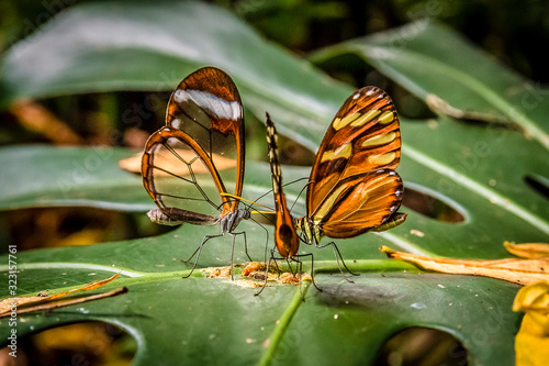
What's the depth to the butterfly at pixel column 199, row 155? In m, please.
0.139
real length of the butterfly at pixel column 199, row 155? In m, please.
0.038
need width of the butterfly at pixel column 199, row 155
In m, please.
0.019
